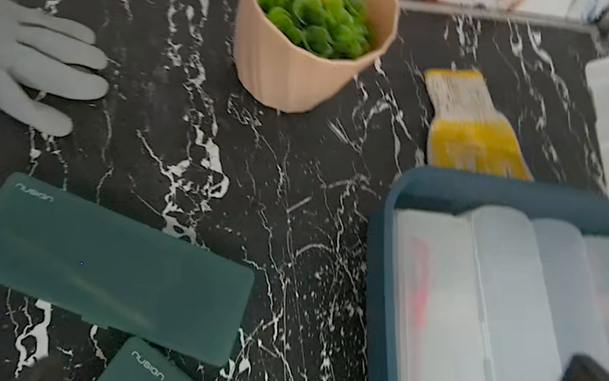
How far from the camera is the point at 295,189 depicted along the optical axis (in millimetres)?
473

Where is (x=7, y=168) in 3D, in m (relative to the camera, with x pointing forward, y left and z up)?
(0.396, 0.229, 0.019)

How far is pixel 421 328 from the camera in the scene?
0.416 m

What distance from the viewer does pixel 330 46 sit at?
0.389 metres

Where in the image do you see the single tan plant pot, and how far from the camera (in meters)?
(316, 18), 0.383 meters

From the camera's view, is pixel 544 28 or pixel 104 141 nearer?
pixel 104 141

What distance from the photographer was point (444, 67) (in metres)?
0.582

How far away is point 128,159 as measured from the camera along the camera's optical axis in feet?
1.410

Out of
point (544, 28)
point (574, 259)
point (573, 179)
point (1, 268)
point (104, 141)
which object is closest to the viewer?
point (1, 268)

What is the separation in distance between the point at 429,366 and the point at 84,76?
0.353 meters

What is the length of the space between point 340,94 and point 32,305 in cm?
31.8

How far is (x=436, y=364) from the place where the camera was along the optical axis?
41.2 centimetres

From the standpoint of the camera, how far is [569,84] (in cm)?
64.9

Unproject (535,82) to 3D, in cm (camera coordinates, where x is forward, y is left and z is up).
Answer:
(62.8, -29.9, 13.2)

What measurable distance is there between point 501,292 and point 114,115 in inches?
14.39

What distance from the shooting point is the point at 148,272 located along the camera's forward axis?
38.7 cm

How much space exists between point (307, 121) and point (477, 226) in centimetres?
18.4

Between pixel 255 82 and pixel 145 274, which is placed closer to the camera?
pixel 145 274
